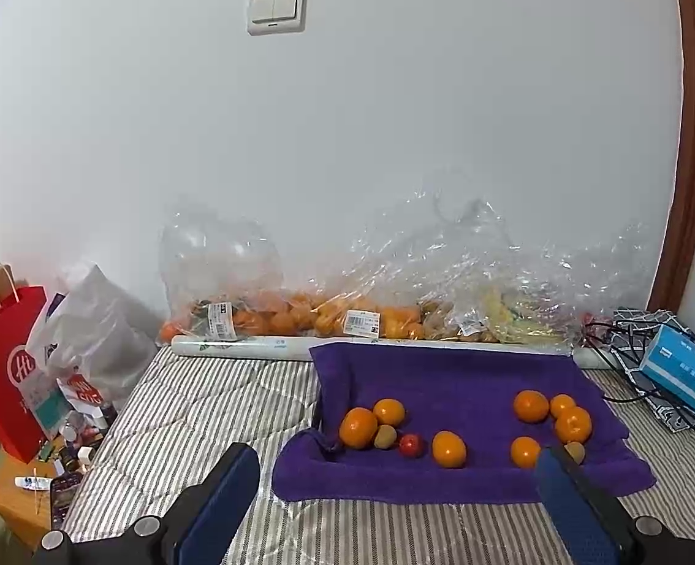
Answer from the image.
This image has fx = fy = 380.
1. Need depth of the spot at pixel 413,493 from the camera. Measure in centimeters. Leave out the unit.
28.9
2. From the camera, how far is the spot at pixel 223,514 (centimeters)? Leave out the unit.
7.7
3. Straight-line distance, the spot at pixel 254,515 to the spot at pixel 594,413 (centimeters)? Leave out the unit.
38.6
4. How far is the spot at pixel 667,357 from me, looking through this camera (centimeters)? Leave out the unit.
37.6
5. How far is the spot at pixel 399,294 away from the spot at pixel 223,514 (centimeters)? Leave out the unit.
51.0
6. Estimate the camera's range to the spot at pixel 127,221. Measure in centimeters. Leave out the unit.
59.8
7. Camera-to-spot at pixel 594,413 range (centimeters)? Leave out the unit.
35.1
